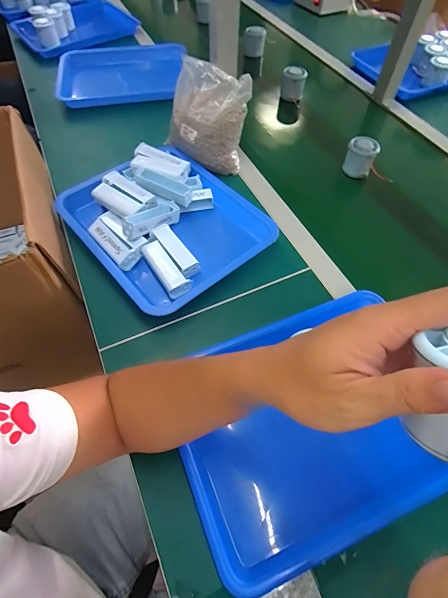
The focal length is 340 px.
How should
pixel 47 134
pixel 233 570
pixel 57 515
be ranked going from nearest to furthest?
pixel 233 570 → pixel 57 515 → pixel 47 134

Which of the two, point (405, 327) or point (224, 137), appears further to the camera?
point (224, 137)

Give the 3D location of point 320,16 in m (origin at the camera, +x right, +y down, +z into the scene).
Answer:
(0.348, -1.017, 1.234)

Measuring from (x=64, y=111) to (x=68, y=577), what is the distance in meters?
0.910

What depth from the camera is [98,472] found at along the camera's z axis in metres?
0.538

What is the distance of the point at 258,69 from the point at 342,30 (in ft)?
1.629

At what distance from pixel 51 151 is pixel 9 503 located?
81.2cm

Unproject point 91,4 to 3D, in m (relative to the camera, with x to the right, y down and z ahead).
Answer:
(-0.432, -0.959, 1.114)

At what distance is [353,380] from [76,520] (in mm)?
487

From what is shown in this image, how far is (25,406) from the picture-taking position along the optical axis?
27.3 centimetres

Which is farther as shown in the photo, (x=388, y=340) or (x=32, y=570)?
(x=32, y=570)

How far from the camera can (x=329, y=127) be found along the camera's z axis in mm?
1879

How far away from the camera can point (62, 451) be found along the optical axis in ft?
0.921

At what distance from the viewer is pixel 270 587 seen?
319 millimetres

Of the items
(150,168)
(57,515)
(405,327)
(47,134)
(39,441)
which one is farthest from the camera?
(47,134)

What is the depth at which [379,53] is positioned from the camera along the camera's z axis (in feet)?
3.121

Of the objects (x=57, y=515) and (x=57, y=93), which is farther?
(x=57, y=93)

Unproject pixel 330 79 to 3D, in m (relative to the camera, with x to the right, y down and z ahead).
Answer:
(0.529, -1.083, 1.694)

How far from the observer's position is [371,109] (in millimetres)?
909

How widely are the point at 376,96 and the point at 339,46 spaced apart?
638mm

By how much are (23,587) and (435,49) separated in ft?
4.296

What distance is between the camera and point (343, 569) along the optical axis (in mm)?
348

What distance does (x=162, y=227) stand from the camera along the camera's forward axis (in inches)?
22.69
